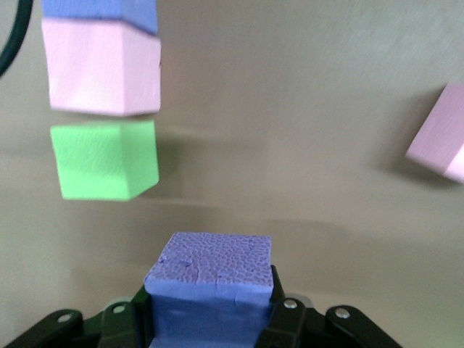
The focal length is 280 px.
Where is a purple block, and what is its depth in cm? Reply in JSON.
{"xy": [101, 11], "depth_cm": 18.2}
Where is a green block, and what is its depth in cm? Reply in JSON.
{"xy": [106, 160], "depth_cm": 21.6}
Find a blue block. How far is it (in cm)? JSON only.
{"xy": [211, 280], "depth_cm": 13.0}
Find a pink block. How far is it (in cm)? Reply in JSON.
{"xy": [101, 64], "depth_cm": 19.2}
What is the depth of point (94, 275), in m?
0.328
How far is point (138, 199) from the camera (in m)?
0.290
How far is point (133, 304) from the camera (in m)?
0.115
